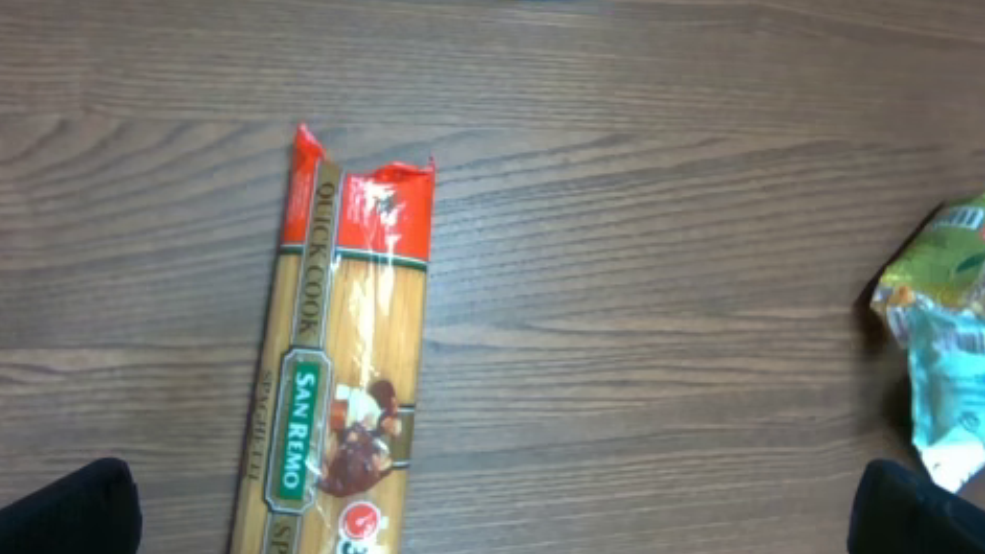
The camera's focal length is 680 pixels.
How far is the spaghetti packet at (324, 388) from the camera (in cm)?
34.6
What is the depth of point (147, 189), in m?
0.367
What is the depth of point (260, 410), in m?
0.345
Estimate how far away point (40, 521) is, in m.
0.075
